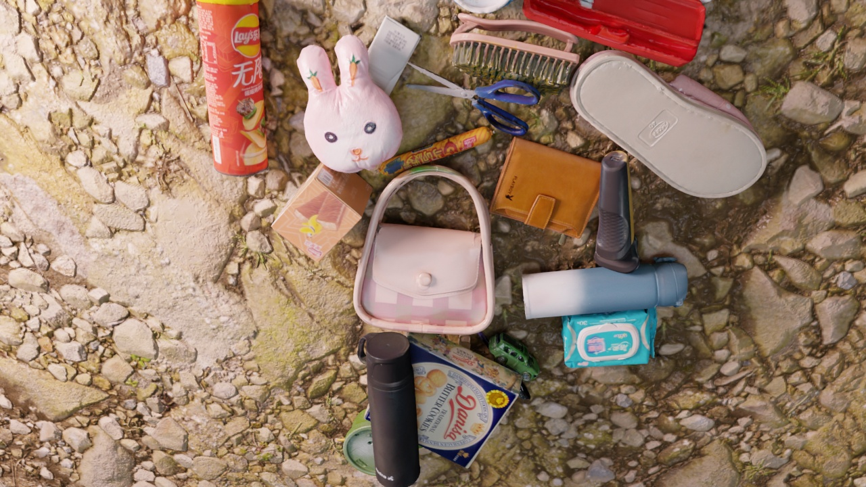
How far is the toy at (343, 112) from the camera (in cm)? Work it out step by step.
Edge pixels: (340, 38), (375, 168)
Actual size across the line of sight ≈ 16.1 cm
Size in pixels = √((375 − 340)² + (168 − 38)²) = 135 px
Focal length ≈ 620 px
Depth = focal length × actual size ÷ size in pixels = 620 × 16.1 ÷ 135 = 73.9 cm
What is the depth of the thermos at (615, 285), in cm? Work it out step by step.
Edge pixels: (523, 298), (688, 280)
Actual size across the line of sight ≈ 22.7 cm
Size in pixels = √((688 − 523)² + (298 − 280)²) = 166 px
Depth = focal length × actual size ÷ size in pixels = 620 × 22.7 ÷ 166 = 84.8 cm
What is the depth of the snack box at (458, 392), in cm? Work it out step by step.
Edge pixels: (407, 337), (520, 393)
Actual size across the line of sight ≈ 18.6 cm
Size in pixels = √((520 − 407)² + (393 − 337)²) = 126 px
Depth = focal length × actual size ÷ size in pixels = 620 × 18.6 ÷ 126 = 91.5 cm
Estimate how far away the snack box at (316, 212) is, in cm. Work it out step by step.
Edge pixels: (356, 173), (296, 247)
Actual size across the line of sight ≈ 12.4 cm
Size in pixels = √((356 − 296)² + (247 − 173)²) = 95 px
Depth = focal length × actual size ÷ size in pixels = 620 × 12.4 ÷ 95 = 80.9 cm
